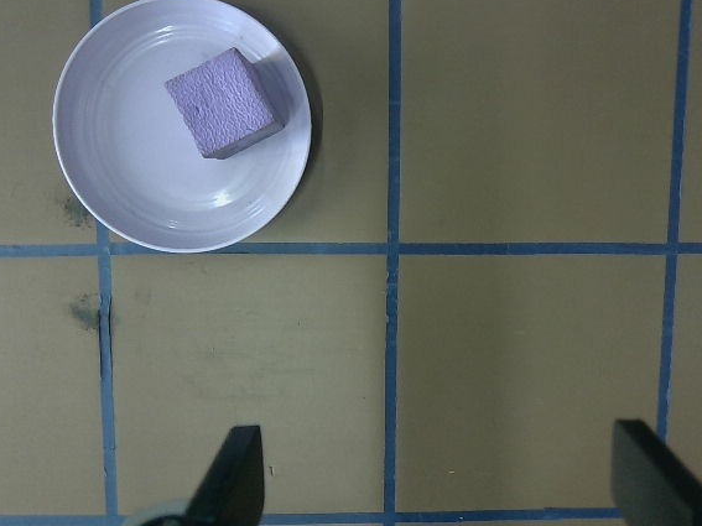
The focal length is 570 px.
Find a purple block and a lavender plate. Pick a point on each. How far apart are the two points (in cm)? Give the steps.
Purple block: pixel (225, 100), depth ≈ 40.6 cm
Lavender plate: pixel (151, 192), depth ≈ 46.7 cm
Gap across the image ≈ 10.0 cm
Depth gap = 46.7 − 40.6 = 6.1 cm
Total distance = √(gap across the image² + depth gap²) = √(10.0² + 6.1²) = 11.7 cm
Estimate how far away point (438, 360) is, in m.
0.492
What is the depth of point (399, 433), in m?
0.496
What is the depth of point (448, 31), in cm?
47.1
